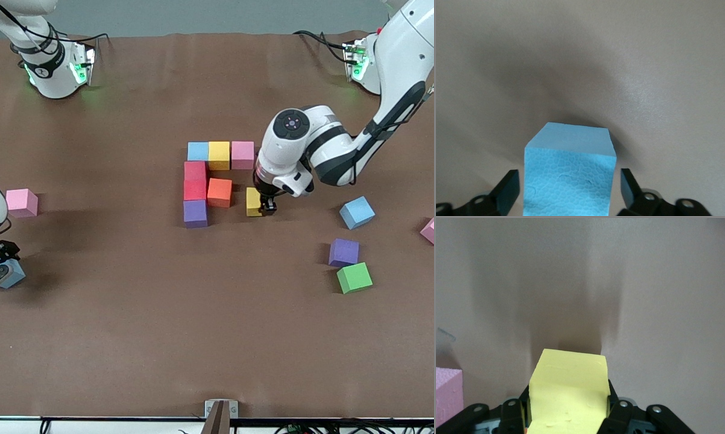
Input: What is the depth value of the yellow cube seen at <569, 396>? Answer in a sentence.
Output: The distance between the camera and the yellow cube seen at <569, 396> comes out to 4.8 inches.
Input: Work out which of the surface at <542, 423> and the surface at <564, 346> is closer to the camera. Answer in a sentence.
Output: Between the surface at <542, 423> and the surface at <564, 346>, the one that comes first in depth is the surface at <542, 423>.
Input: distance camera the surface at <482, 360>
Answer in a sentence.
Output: In camera coordinates, the surface at <482, 360> has a depth of 7.4 inches.
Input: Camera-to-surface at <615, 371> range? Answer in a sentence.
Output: The estimated depth of the surface at <615, 371> from the camera is 7.7 inches.
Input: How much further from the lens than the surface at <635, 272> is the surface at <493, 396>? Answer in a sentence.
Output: With the surface at <635, 272> set to zero depth, the surface at <493, 396> sits at 1.2 inches.
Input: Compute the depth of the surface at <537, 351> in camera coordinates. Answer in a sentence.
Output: The surface at <537, 351> lies at roughly 7.4 inches from the camera.
